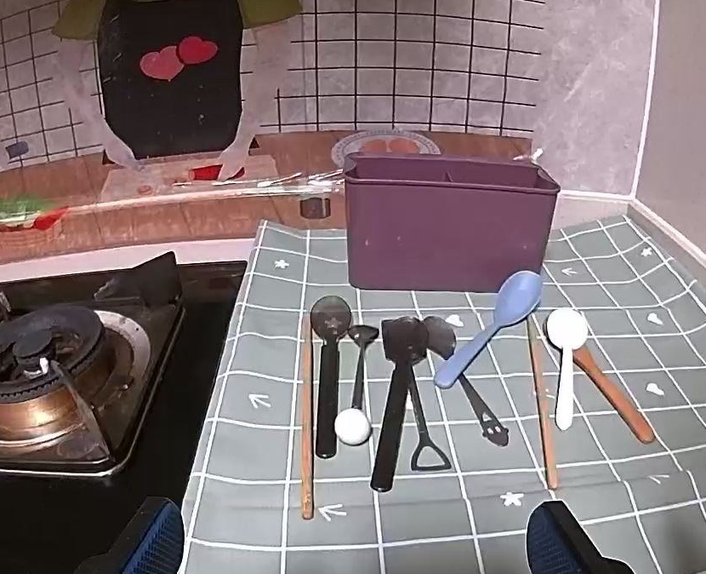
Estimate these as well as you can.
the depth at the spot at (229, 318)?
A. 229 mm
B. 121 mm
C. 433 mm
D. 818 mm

C. 433 mm

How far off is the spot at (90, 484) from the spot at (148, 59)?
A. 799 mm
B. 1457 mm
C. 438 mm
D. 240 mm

C. 438 mm

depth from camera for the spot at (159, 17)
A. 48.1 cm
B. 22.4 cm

A. 48.1 cm

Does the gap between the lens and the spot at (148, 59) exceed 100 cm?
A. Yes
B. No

B. No

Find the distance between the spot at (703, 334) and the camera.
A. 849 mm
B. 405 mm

B. 405 mm

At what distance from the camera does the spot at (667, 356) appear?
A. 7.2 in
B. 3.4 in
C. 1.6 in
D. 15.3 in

D. 15.3 in

